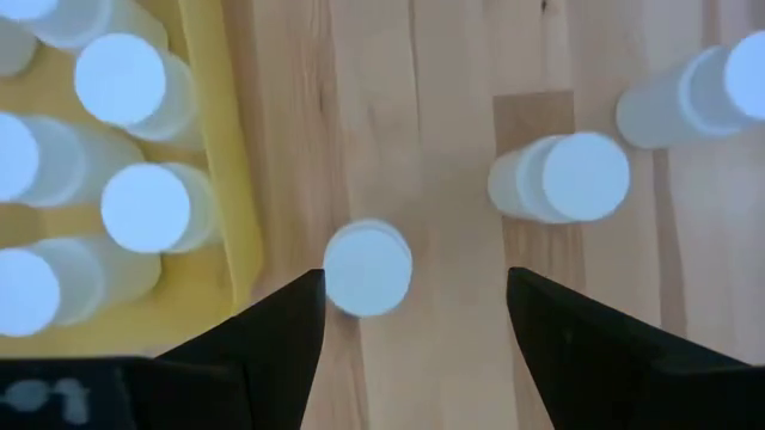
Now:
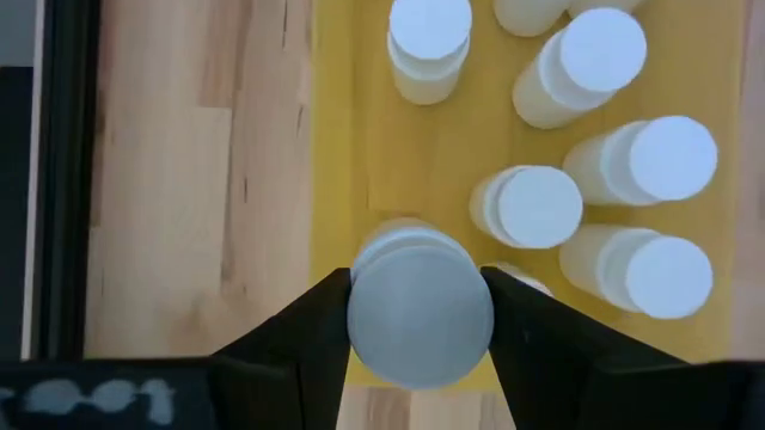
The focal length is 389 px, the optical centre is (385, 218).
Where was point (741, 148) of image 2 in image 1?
[342, 68]
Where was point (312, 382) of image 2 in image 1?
on the gripper
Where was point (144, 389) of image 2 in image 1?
on the gripper
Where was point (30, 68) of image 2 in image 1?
out of view
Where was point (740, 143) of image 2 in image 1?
[340, 63]
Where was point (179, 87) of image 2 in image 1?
out of view
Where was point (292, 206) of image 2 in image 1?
out of view
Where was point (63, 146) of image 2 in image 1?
out of view
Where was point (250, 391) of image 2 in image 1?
on the gripper
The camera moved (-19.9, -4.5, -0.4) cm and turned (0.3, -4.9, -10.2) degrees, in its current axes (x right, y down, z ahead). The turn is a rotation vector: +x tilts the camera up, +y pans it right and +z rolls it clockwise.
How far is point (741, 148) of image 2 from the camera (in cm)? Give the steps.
In image 1: (342, 68)
Lens distortion: small
Without the rotation = (342, 68) rotated by (-0.3, 4.9, 10.2) degrees = (402, 68)
Shift in x = 402 − 741 = -339 px
Pixels from centre = 402 − 385 = 17 px
Depth = (focal length × move right − pixels from centre × move ahead) ÷ shift = (389 × (-19.9) − 17 × (-0.4)) ÷ (-339) = (-7741.1 − (-6.8)) ÷ (-339) = -7734.3 ÷ (-339) = 22.8 cm
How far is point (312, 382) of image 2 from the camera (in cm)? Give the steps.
In image 1: it moves with the camera, so can't triangulate
Estimated depth ≈ 6.7 cm
